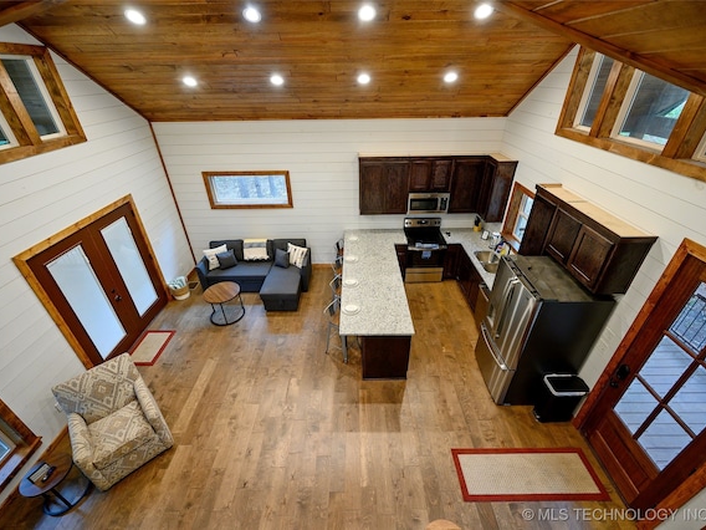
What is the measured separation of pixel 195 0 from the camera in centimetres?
284

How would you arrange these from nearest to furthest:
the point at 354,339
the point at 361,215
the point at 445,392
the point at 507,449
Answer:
the point at 507,449 < the point at 445,392 < the point at 354,339 < the point at 361,215

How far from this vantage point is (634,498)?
9.16ft

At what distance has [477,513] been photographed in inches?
113

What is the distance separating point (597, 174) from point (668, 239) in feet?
3.34

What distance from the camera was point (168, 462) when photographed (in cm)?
332

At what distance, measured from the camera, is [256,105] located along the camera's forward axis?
4803 mm

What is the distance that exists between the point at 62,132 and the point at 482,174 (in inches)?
244

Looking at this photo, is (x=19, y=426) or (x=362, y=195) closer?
(x=19, y=426)

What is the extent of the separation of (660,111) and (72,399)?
6316 millimetres

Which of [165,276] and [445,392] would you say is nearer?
[445,392]

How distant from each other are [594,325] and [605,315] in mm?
141

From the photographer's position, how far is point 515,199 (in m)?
5.06

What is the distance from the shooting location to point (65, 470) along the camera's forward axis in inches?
111

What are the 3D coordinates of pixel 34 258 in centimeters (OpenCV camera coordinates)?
(-343, -7, 329)

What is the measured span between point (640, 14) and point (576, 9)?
494mm

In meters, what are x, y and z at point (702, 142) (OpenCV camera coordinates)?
(2.67, -0.93, 2.35)

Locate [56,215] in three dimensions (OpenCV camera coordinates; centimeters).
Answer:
(-348, -57, 358)

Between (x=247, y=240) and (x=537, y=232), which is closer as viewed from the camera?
(x=537, y=232)

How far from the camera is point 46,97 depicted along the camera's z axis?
3.65m

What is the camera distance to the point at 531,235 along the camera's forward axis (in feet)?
12.6

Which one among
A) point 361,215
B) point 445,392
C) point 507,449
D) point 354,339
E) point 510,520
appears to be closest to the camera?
point 510,520

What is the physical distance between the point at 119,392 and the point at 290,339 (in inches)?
86.6
